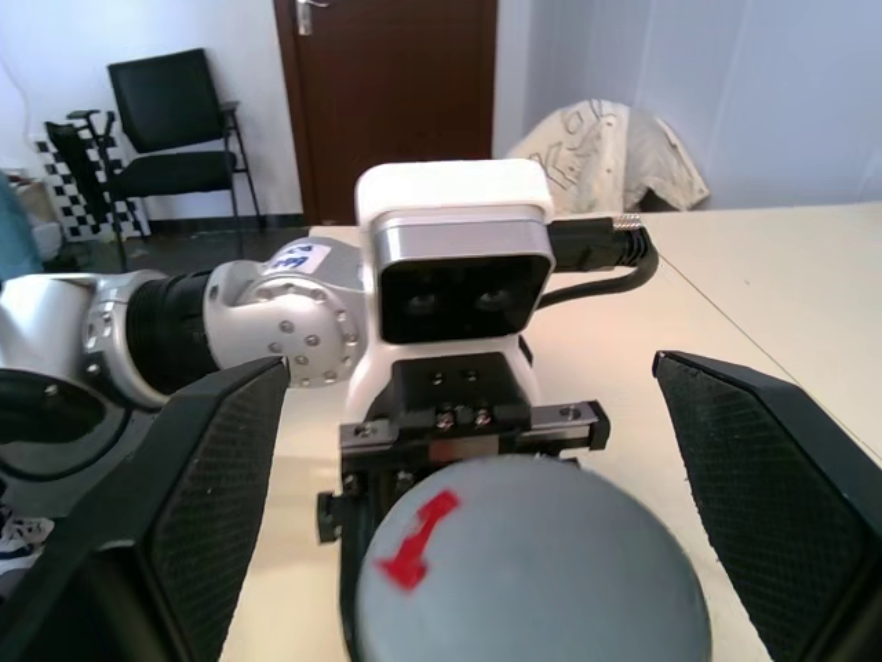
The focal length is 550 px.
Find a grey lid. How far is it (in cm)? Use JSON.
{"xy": [549, 566], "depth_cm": 8.2}
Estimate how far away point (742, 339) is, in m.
0.464
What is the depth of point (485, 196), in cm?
12.9
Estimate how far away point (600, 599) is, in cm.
7.8
